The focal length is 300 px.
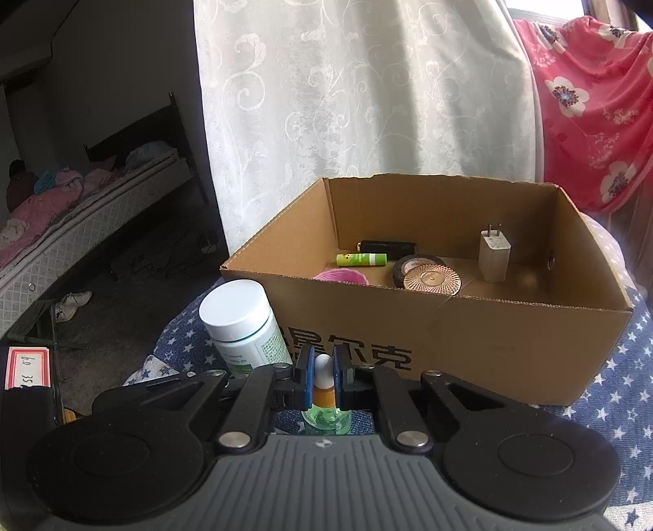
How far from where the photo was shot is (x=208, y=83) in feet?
1.105

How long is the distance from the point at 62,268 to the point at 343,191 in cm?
172.2

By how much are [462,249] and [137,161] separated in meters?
2.289

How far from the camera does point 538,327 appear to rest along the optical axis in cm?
15.0

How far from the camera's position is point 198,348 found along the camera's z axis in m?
0.323

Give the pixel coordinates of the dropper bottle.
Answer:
(325, 402)

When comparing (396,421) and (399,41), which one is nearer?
(396,421)

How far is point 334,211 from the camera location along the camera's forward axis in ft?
1.356

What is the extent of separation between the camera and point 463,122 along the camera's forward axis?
861 mm

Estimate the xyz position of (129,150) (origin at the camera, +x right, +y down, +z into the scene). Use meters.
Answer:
(-1.711, -1.137, 2.121)

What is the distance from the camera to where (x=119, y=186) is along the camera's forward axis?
1572 mm

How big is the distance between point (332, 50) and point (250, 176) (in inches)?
13.04

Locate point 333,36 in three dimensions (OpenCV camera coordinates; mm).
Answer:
(20, -507, 493)

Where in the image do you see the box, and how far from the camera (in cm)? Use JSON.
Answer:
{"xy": [448, 326], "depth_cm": 17.9}

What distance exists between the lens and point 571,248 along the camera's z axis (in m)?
0.226

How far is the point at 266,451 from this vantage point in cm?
5.5

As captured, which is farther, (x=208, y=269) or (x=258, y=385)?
(x=208, y=269)

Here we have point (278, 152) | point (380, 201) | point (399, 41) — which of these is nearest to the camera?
point (380, 201)

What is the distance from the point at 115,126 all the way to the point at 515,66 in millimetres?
3045
